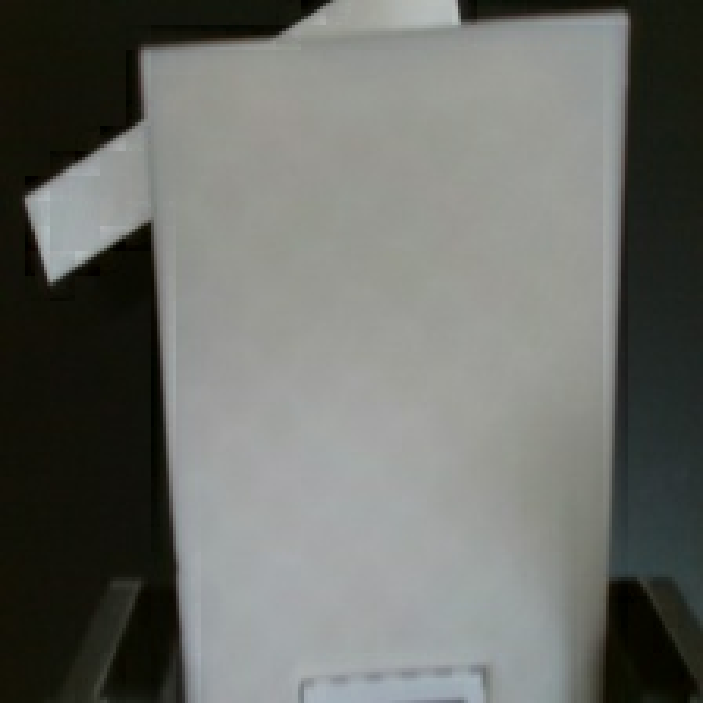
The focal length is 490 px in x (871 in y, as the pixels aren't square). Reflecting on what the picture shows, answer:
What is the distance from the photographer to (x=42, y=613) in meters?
0.25

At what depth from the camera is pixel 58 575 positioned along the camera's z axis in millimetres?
250

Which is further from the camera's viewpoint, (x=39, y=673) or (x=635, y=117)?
(x=39, y=673)

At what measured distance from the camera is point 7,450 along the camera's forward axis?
240 millimetres

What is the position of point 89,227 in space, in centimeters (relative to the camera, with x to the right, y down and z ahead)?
(-10.4, -2.6, 19.3)

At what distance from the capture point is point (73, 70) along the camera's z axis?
0.699 ft

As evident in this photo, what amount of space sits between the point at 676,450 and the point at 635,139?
0.297 ft

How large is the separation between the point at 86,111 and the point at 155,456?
0.09 m

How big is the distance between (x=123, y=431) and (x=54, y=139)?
80mm

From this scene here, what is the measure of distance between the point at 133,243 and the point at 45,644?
0.13 metres

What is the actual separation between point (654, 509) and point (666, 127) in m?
0.11

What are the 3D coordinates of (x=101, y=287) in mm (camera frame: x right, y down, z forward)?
(-117, -15, 228)

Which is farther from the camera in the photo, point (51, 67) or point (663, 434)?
point (663, 434)

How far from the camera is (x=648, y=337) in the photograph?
23.6 centimetres

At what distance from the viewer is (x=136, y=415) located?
0.781ft

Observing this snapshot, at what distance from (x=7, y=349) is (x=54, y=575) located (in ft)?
0.22

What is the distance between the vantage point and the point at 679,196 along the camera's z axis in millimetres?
225

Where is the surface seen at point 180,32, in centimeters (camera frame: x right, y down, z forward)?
(-7.5, -7.5, 21.1)

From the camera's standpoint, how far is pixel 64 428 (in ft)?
0.78

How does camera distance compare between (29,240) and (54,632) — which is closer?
(29,240)

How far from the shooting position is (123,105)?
21.5 centimetres
